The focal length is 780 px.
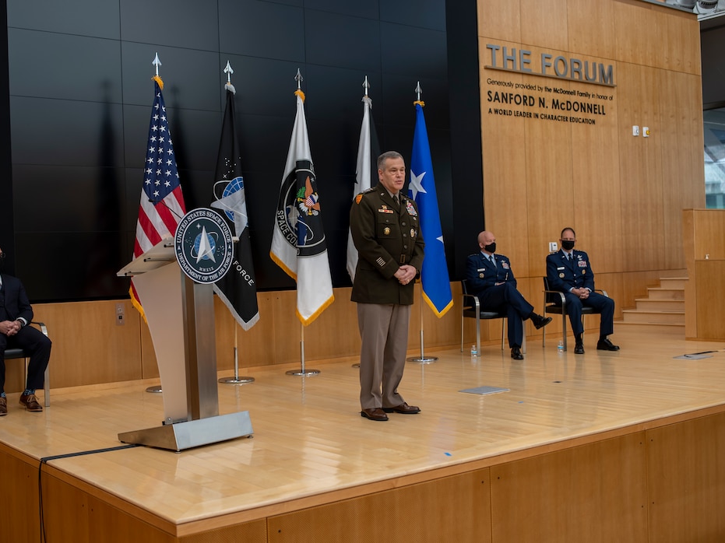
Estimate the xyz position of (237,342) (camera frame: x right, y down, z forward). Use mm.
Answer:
(-1054, 599, 6518)

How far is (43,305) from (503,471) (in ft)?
12.8

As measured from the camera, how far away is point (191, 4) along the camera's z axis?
21.6ft

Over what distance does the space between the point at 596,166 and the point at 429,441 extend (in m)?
6.71

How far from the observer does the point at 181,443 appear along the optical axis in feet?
12.0

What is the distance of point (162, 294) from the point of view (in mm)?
3823

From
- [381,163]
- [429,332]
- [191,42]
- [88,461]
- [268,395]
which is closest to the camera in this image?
[88,461]

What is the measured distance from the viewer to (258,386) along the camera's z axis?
19.6 ft

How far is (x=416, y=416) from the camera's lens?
4.45 m

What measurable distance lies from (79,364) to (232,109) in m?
2.38

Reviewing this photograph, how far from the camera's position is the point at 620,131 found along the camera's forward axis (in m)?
9.85

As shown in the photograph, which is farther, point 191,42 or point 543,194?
point 543,194

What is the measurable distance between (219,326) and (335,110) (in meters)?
2.33

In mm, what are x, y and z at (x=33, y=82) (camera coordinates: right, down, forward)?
(-2494, -1439, 5859)

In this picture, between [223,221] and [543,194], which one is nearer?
[223,221]

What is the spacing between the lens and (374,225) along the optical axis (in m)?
4.42

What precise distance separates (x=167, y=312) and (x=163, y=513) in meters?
1.32

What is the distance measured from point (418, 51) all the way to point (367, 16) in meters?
0.67

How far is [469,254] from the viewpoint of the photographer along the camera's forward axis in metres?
8.28

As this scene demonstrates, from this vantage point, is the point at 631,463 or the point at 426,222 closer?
the point at 631,463

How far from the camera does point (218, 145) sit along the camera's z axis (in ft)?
21.8

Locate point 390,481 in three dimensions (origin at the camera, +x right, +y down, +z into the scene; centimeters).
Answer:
(11, 83, 307)

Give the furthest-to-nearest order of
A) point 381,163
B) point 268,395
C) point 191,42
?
point 191,42
point 268,395
point 381,163
